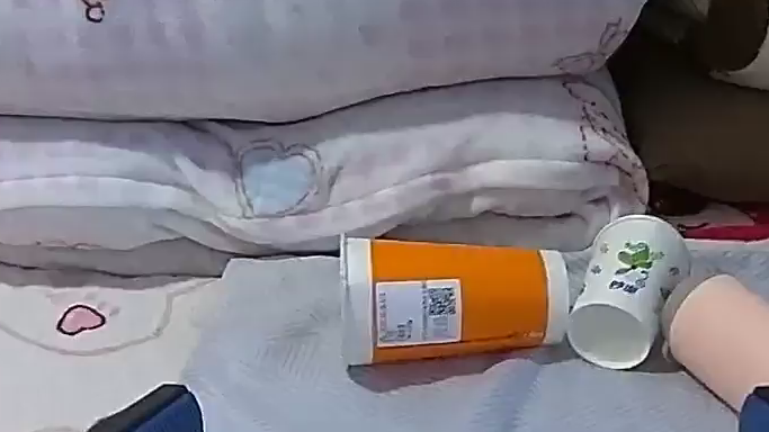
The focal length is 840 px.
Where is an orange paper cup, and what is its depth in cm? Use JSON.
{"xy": [417, 302], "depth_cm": 49.4}
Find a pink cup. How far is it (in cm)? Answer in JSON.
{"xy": [735, 343], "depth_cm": 45.5}
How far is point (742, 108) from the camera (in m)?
0.735
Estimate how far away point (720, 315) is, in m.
0.471
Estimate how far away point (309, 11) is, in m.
0.576
